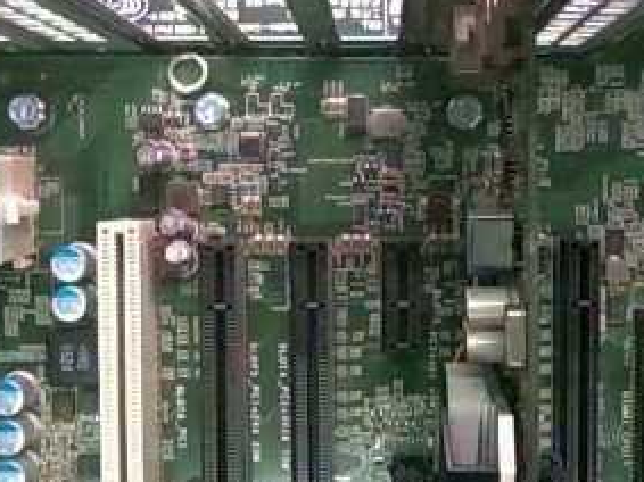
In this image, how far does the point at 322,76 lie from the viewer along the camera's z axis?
0.684 ft

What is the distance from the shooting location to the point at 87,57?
0.212 metres

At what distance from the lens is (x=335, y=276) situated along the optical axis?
0.210m

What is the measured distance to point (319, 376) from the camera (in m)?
0.212

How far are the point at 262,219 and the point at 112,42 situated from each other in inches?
2.00

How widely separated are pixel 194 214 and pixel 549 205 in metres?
0.082

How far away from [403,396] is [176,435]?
5.3 cm

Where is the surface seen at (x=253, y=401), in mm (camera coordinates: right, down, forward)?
(-15, 37, 213)

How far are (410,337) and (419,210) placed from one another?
0.030m

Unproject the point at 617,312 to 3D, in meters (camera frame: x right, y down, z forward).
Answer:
(0.070, 0.017, 0.206)

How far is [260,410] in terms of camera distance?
0.699 ft

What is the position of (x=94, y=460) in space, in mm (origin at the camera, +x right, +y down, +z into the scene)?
(-52, 51, 216)

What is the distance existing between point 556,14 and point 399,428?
10.4 cm

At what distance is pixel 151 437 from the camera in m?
0.210

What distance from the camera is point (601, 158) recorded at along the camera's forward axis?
20.5 centimetres

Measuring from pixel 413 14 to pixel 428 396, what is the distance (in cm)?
9.1

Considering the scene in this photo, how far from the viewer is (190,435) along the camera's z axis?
0.214 meters

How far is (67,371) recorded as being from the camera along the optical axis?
213 millimetres
